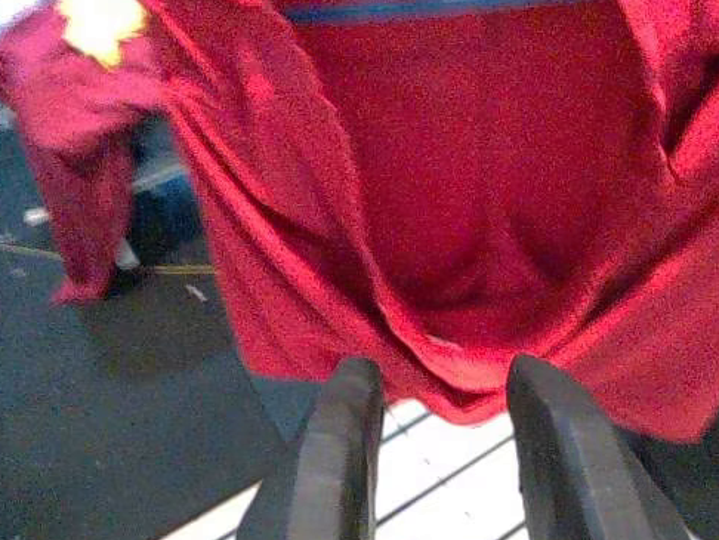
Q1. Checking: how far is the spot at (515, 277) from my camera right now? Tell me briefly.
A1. 39.1 centimeters, roughly.

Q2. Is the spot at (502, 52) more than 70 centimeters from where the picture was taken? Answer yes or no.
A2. No.

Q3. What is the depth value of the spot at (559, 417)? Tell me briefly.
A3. Somewhere near 7.6 centimeters.

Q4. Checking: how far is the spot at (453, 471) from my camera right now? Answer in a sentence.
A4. The depth is 90.4 centimeters.

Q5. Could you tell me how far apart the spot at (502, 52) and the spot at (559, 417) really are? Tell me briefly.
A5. approx 26.5 centimeters

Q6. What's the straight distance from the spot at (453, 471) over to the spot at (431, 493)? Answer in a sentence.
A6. I'd say 4.9 centimeters.

